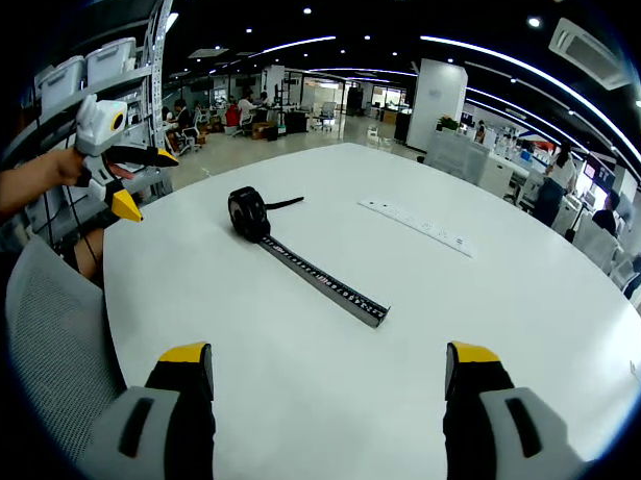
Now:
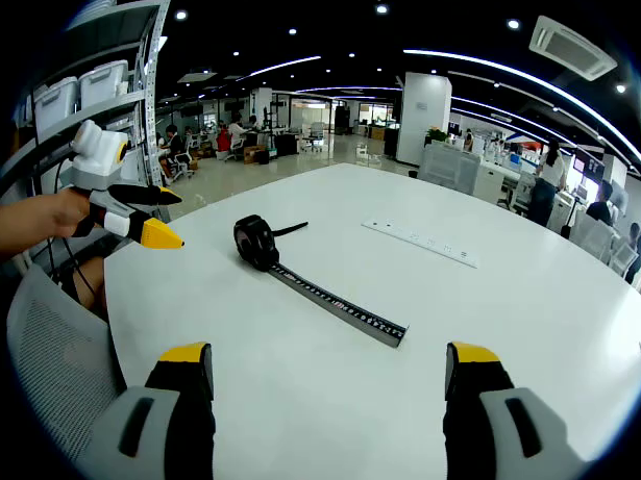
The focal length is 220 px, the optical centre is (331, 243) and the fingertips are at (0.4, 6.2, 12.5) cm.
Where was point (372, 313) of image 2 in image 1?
[355, 291]
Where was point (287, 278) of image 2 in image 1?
[275, 250]
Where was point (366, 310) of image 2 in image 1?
[349, 287]
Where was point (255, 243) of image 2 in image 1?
[247, 214]
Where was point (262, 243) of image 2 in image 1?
[253, 214]
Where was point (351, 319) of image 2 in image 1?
[334, 295]
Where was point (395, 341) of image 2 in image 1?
[375, 321]
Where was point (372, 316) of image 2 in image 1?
[355, 293]
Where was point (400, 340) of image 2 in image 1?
[381, 321]
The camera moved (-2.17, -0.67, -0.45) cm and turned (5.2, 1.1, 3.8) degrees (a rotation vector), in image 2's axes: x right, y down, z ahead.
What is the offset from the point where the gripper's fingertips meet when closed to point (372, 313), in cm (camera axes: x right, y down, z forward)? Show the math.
In image 1: (355, 291)
Lens distortion: too large to triangulate
Depth by eye ≈ 28.7 cm
Right of the camera ≈ 5.7 cm
Down from the camera ≈ 9.7 cm
Offset = (right, down, depth) - fingertips = (5.7, 9.7, 28.7) - (0.4, 6.2, 12.5) = (5.3, 3.5, 16.2) cm
If I closed now, would that point be between the fingertips? no
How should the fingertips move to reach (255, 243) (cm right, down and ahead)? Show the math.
In image 1: (247, 214)
Lens distortion: too large to triangulate
Depth by eye ≈ 34.8 cm
Right of the camera ≈ -12.4 cm
Down from the camera ≈ 0.0 cm
Offset = (right, down, depth) - fingertips = (-12.4, 0.0, 34.8) - (0.4, 6.2, 12.5) = (-12.8, -6.2, 22.3) cm
If I closed now, would that point be between the fingertips? no
